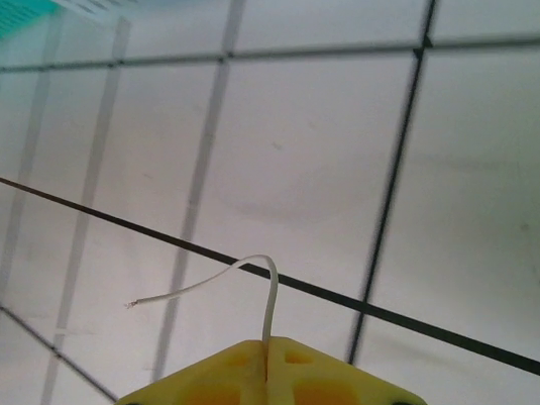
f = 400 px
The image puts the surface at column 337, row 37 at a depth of 172 millimeters.
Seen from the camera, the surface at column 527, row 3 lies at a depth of 134 millimeters.
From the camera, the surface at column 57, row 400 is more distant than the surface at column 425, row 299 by 117 millimeters.
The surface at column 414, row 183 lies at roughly 147 millimeters from the camera.
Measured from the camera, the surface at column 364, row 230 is 155 millimeters away.
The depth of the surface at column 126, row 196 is 240 millimeters.
